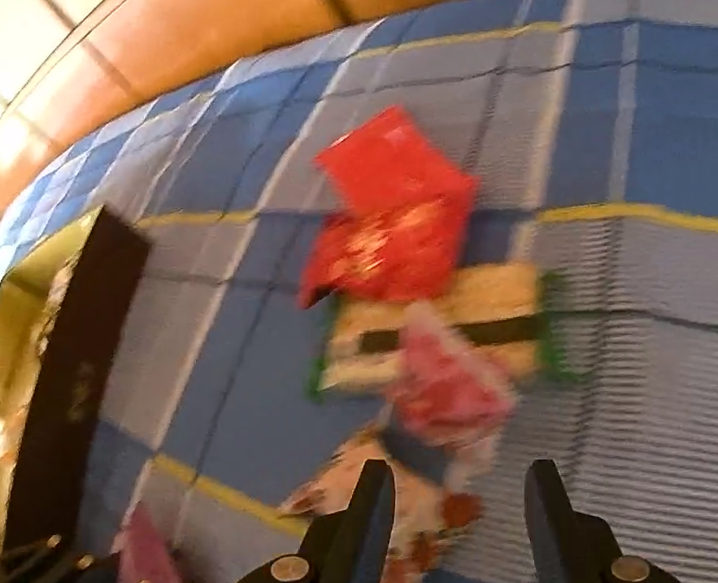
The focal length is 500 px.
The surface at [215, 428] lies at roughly 24.3cm from the camera.
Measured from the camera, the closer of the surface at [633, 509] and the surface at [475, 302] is the surface at [633, 509].
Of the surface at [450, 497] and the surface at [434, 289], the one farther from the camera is the surface at [434, 289].
